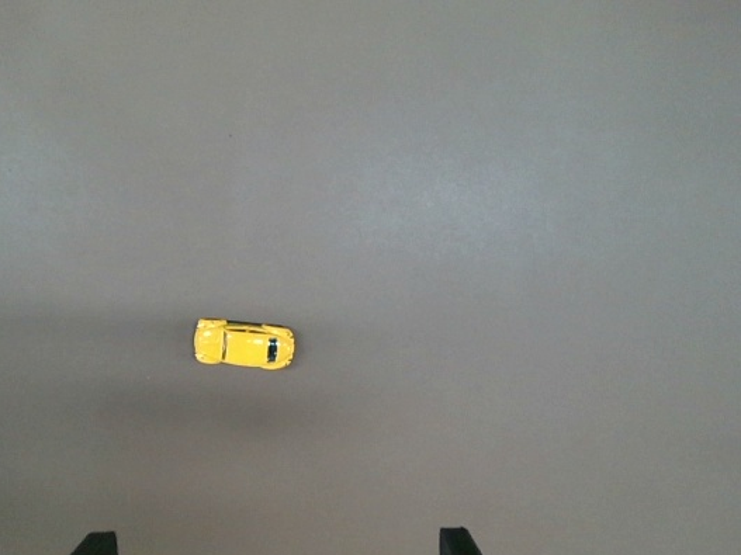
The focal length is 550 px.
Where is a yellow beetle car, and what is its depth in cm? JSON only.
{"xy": [249, 344], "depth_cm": 55.4}
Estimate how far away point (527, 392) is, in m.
0.579
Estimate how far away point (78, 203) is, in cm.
58.2
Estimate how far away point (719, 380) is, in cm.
56.3
